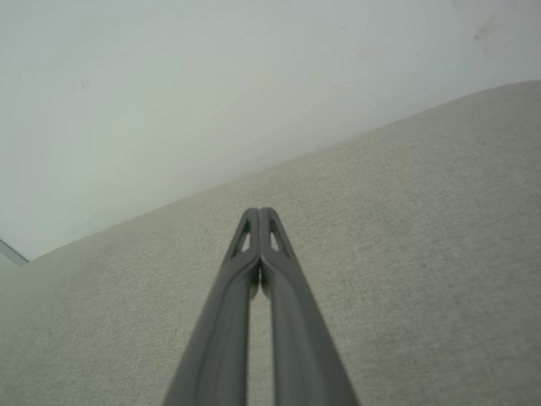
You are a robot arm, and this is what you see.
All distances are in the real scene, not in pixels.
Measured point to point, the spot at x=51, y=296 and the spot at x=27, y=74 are 0.480 m apart.
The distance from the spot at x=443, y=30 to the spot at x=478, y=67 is 0.105 m.
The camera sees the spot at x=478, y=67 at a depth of 0.527 m.
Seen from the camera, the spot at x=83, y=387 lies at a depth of 0.237 m.
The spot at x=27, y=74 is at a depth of 0.538 m.
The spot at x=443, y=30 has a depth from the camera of 0.492 m.
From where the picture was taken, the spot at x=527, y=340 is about 0.152 m away.
